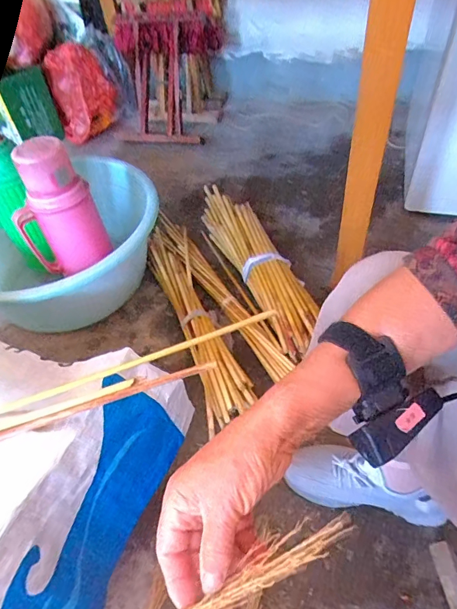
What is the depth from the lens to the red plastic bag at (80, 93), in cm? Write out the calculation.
Opposite edges: (67, 42), (97, 135)
Real size parallel to the image plane ≈ 33.3 cm
Apparent size = √((97 − 67)² + (135 − 42)²) = 98 px
Focal length ≈ 410 px
Depth = focal length × real size ÷ apparent size = 410 × 33.3 ÷ 98 = 139.3 cm
